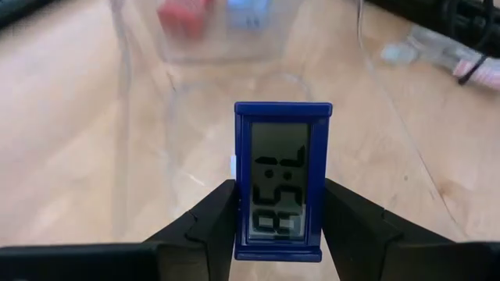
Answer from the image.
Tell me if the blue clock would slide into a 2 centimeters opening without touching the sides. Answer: Nope
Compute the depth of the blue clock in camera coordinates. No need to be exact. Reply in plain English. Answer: It's about 10 centimeters away.
